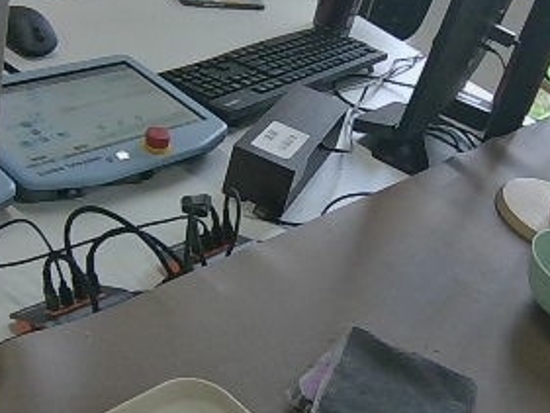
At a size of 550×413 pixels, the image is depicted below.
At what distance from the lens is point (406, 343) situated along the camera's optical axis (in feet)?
2.573

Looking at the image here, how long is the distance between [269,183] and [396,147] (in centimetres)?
28.3

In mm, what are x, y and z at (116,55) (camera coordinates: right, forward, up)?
(-209, 1241, 200)

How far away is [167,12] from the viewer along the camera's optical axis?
4.953 ft

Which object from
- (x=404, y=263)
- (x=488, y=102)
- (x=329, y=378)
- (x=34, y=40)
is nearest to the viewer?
(x=329, y=378)

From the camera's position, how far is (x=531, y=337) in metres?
0.840

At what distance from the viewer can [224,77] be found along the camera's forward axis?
1312 millimetres

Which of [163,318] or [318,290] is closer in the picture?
[163,318]

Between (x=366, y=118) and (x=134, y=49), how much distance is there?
1.160 ft

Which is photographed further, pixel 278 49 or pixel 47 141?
pixel 278 49

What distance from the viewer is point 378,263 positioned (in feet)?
2.880

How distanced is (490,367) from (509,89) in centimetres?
56.4

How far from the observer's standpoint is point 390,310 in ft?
2.687

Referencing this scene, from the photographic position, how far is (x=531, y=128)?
1257 millimetres

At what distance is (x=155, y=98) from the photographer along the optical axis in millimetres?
1183

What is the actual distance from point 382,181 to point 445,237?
11.55 inches

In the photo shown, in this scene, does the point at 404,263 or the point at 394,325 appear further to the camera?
the point at 404,263

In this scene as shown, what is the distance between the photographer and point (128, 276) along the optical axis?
90.6 centimetres

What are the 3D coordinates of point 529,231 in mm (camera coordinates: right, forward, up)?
(283, 994, -28)

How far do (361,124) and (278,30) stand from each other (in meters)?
0.346

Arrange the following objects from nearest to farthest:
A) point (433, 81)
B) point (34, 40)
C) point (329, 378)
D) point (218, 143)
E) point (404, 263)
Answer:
point (329, 378), point (404, 263), point (433, 81), point (218, 143), point (34, 40)

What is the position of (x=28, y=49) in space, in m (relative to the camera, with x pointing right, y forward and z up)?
(-0.325, 1.245, 0.207)

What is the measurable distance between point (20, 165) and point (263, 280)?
0.332 m
